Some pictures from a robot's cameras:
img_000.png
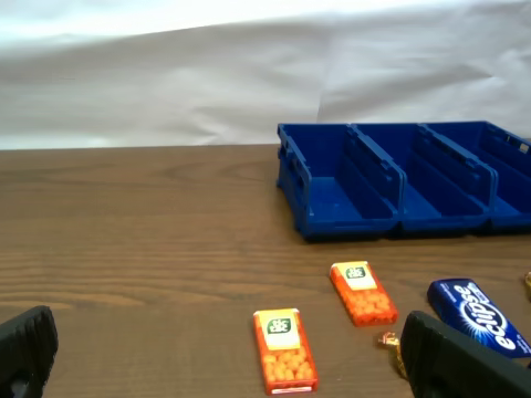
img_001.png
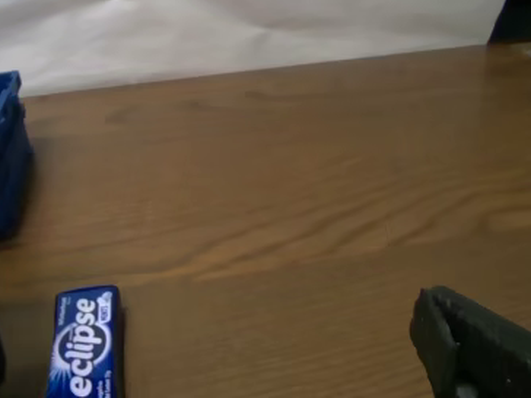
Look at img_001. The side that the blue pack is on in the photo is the left.
